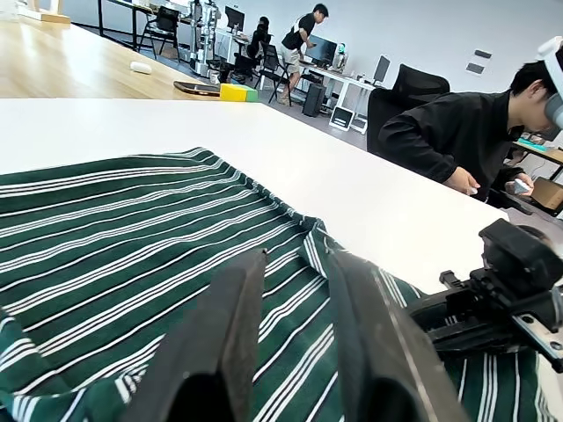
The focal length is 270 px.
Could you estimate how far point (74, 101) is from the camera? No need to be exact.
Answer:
Around 38 centimetres.
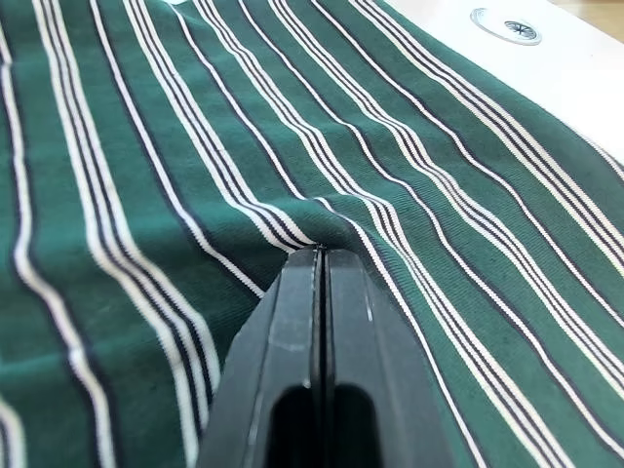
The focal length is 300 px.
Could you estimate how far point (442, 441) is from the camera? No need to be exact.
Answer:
Around 5 centimetres.
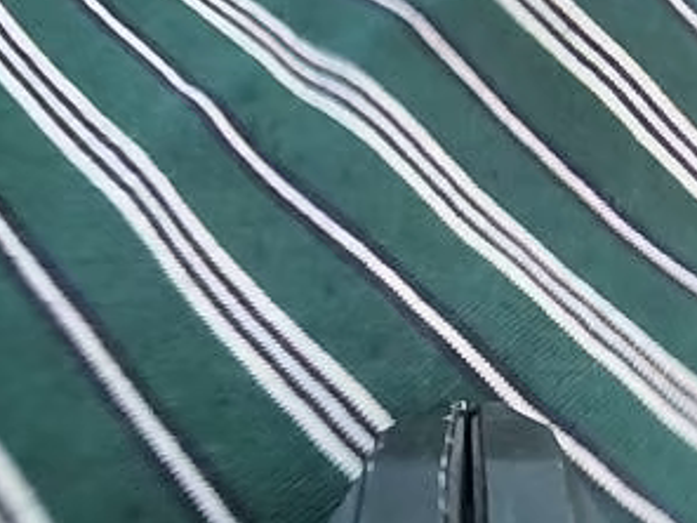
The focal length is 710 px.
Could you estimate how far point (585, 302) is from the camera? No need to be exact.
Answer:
Around 11 centimetres.
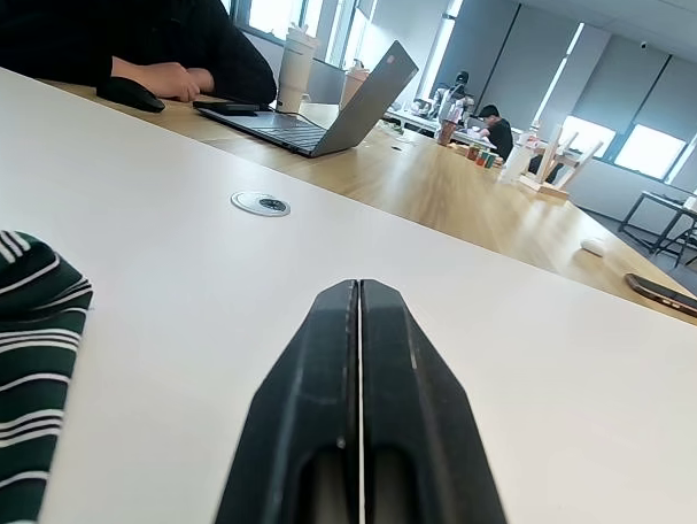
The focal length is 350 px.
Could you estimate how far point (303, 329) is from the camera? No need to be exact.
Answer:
Around 7 centimetres.
